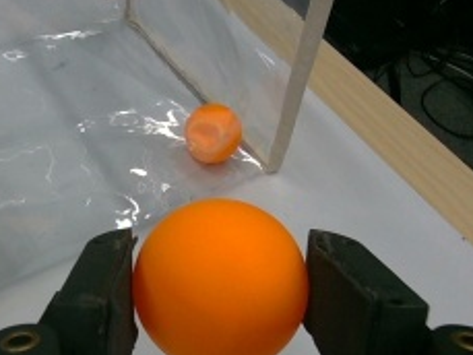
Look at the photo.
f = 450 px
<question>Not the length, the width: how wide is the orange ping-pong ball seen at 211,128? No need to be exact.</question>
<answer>37 mm</answer>
